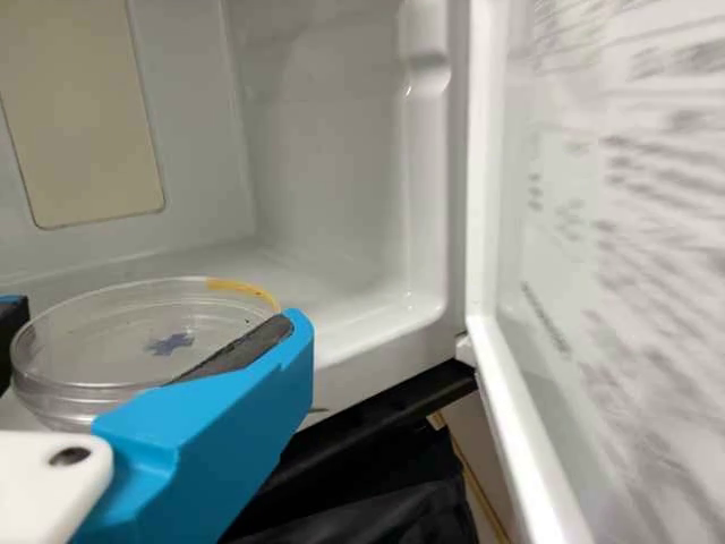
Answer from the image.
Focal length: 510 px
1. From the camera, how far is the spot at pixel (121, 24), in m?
Estimated at 0.393 m.
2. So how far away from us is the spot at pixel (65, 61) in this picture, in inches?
Maybe 14.9 in.
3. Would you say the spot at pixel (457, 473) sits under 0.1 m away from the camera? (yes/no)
No
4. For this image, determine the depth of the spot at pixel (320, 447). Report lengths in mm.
Approximately 277 mm.
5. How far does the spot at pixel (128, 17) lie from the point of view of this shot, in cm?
The depth is 39.5 cm.
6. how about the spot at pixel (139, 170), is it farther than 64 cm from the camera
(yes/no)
No
